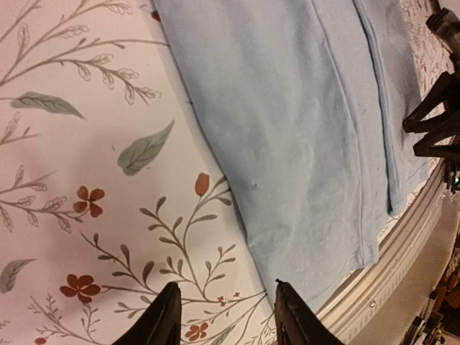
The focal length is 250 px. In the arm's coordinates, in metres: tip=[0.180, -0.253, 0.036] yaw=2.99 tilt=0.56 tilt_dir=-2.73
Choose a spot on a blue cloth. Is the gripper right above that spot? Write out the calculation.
Blue cloth: at (284, 88)
Going straight down, the gripper lands at: (198, 257)
Offset right in the image ≈ 0.055 m
Offset up in the image ≈ 0.091 m
Image right, in the arm's axes = (cos(yaw), sin(yaw)) = (cos(2.99), sin(2.99)) = (-0.989, 0.151)
Image up, in the arm's axes = (-sin(yaw), cos(yaw)) = (-0.151, -0.989)
Move = offset right × image right + offset up × image up = 0.055 × (-0.989, 0.151) + 0.091 × (-0.151, -0.989) = (-0.068, -0.082) m
Goal = tip + move = (0.180, -0.253) + (-0.068, -0.082) = (0.112, -0.335) m
Distance to move = √((-0.068)² + (-0.082)²) = 0.107 m
Lined up (within 0.02 m)? 0.107 ≥ 0.02, so no
